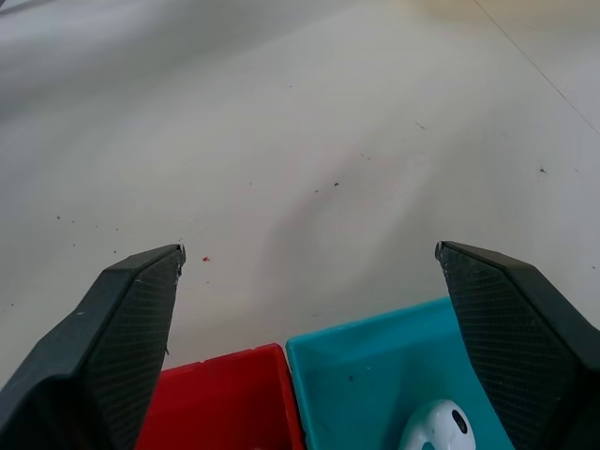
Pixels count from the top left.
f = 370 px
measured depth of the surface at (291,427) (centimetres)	11.2
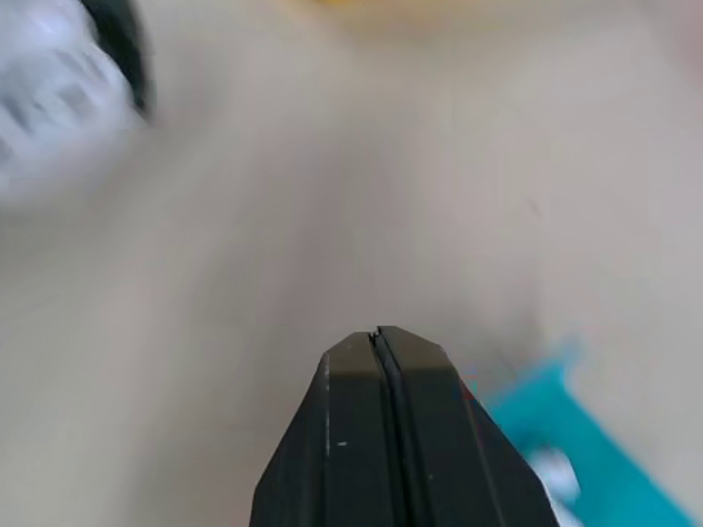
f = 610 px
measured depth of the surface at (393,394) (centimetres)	7.1
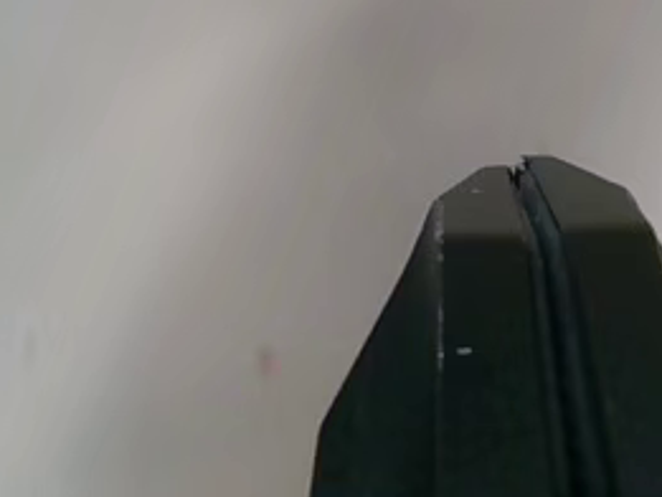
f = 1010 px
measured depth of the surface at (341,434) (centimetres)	6.5
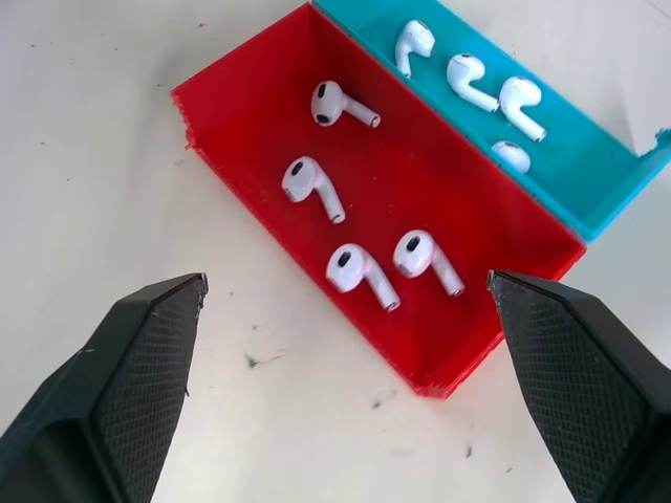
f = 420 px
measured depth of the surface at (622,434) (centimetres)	6.0
